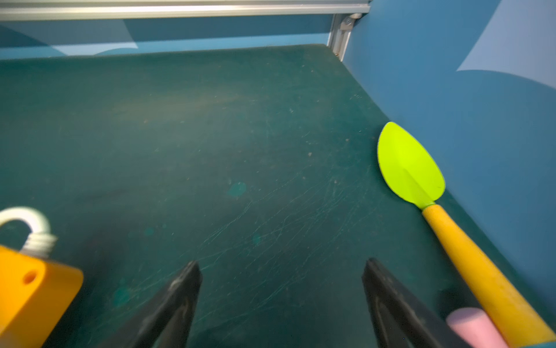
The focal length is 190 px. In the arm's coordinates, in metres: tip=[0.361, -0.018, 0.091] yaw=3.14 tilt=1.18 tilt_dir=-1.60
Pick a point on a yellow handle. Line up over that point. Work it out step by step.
Yellow handle: at (478, 266)
Spot straight below the gripper: (272, 303)
Gap right in the image ~ 0.166 m
Gap up in the image ~ 0.023 m
Image right, in the arm's axes = (cos(yaw), sin(yaw)) = (cos(3.14), sin(3.14)) = (-1.000, 0.002)
Image up, in the arm's axes = (-sin(yaw), cos(yaw)) = (-0.002, -1.000)
Move = gap right * image right + gap up * image up = 0.166 * (-1.000, 0.002) + 0.023 * (-0.002, -1.000) = (-0.166, -0.023) m
New position = tip + move = (0.361, -0.018) + (-0.166, -0.023) = (0.195, -0.041) m
Length of the move = sqrt((-0.166)**2 + (-0.023)**2) = 0.168 m
Already lined up (within 0.02 m)? 0.168 >= 0.02, so no
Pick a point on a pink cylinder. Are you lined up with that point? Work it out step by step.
Pink cylinder: at (471, 329)
Spot straight below the gripper: (272, 303)
Gap right in the image ~ 0.141 m
Gap up in the image ~ -0.015 m
Image right, in the arm's axes = (cos(yaw), sin(yaw)) = (cos(3.14), sin(3.14)) = (-1.000, 0.002)
Image up, in the arm's axes = (-sin(yaw), cos(yaw)) = (-0.002, -1.000)
Move = gap right * image right + gap up * image up = 0.141 * (-1.000, 0.002) + (-0.015) * (-0.002, -1.000) = (-0.141, 0.015) m
New position = tip + move = (0.361, -0.018) + (-0.141, 0.015) = (0.220, -0.003) m
Length of the move = sqrt((-0.141)**2 + 0.015**2) = 0.142 m
Lined up (within 0.02 m)? 0.142 >= 0.02, so no
